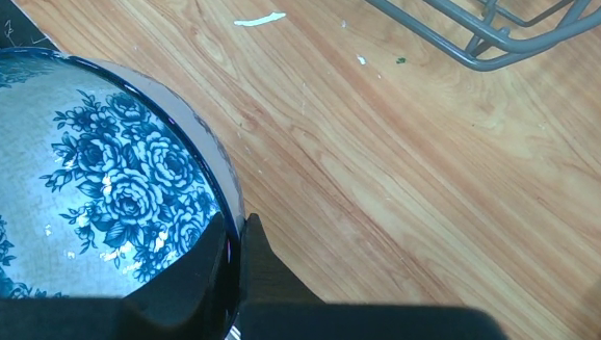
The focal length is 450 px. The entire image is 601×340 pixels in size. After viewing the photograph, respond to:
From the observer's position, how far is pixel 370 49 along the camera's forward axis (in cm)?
29.5

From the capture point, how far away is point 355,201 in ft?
0.96

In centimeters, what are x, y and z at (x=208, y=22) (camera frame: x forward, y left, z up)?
(29.3, 6.2, 9.9)

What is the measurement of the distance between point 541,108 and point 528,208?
0.06 m

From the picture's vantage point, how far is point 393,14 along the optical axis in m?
0.23

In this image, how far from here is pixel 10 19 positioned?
29.2 cm

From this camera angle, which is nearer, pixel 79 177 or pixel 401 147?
pixel 79 177

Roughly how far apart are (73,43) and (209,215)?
201 millimetres

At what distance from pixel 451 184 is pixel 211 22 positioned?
189 millimetres

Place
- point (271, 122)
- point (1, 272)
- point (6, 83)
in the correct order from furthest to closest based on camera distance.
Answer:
point (271, 122) → point (1, 272) → point (6, 83)

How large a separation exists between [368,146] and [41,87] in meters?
0.20

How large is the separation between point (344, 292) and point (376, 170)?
0.08m

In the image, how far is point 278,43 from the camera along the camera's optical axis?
294 mm

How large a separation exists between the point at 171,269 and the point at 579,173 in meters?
0.29

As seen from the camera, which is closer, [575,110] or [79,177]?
[79,177]

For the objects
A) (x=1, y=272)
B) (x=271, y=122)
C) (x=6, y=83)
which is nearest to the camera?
(x=6, y=83)

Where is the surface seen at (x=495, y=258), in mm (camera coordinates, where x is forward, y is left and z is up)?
(295, -122, -56)

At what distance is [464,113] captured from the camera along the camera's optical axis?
0.972 feet

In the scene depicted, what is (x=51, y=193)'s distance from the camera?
0.575ft

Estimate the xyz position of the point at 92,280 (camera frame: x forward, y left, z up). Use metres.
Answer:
(0.179, 0.087, -0.046)

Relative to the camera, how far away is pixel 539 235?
296 millimetres

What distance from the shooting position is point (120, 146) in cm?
17.2

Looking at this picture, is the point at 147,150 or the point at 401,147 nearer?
the point at 147,150
